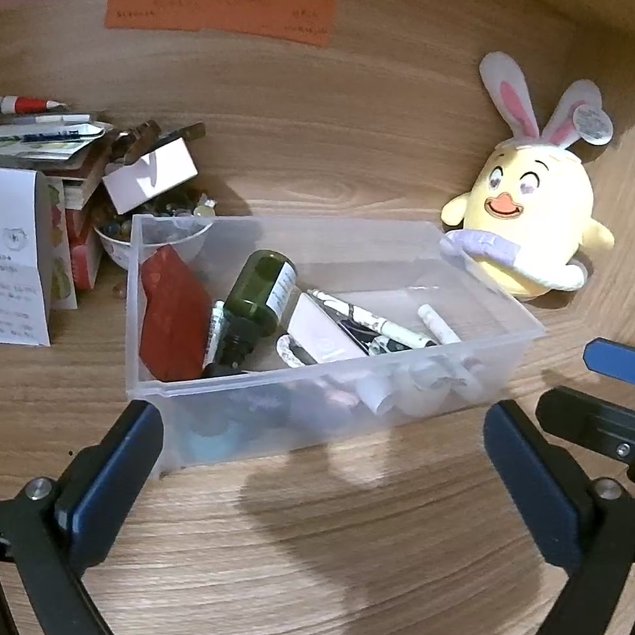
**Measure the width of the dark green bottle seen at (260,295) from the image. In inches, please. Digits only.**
1.6

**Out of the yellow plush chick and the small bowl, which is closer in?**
small bowl

